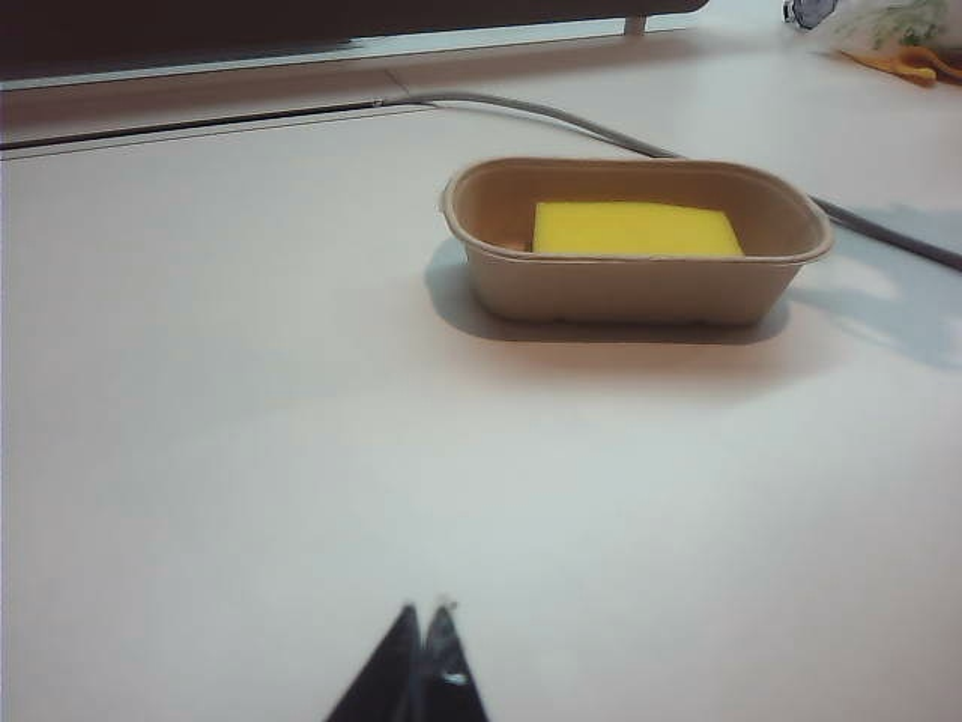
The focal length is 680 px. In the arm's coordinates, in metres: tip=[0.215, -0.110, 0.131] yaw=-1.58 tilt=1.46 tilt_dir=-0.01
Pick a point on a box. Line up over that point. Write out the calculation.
Box: pixel (632, 288)
Spot straight below the gripper: below the picture
Gap right in the picture ≈ 0.072 m
Gap up in the picture ≈ 0.219 m
Picture right, in the arm's axes = (cos(yaw), sin(yaw)) = (cos(-1.58), sin(-1.58)) = (-0.009, -1.000)
Picture up, in the arm's axes = (-sin(yaw), cos(yaw)) = (1.000, -0.009)
Move = gap right × picture right + gap up × picture up = 0.072 × (-0.009, -1.000) + 0.219 × (1.000, -0.009) = (0.218, -0.074) m
Target = tip + move = (0.215, -0.110) + (0.218, -0.074) = (0.433, -0.184) m
Distance to move = √(0.218² + (-0.074)²) = 0.230 m
Lined up already (within 0.02 m)? 0.230 ≥ 0.02, so no
